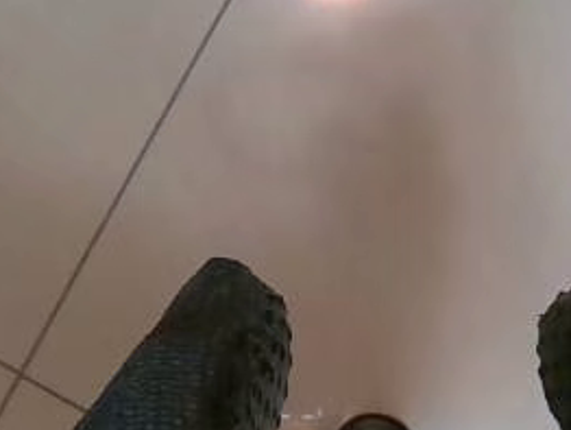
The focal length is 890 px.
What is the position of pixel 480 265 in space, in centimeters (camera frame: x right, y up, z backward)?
(14.2, -3.7, -62.7)

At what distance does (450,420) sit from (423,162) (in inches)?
7.45

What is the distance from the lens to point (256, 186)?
669 mm

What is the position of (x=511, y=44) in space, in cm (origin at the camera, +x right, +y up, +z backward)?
(16.9, 12.7, -64.8)

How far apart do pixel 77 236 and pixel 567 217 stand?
36.9 centimetres

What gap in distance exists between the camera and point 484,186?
633 mm

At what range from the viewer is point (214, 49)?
2.264ft

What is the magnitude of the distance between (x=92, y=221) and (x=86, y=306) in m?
0.07

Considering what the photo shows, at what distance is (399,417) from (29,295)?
296 millimetres

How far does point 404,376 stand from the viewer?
2.072 ft

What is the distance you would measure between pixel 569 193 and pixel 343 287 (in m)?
0.18

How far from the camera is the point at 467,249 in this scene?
2.071ft

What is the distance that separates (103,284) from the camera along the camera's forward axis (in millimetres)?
677

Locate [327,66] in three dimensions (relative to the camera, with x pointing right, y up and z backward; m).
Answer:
(0.033, 0.112, -0.669)

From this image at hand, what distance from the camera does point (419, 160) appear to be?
0.65m

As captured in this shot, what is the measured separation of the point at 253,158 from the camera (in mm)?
672

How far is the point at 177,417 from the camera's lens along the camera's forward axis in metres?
0.07
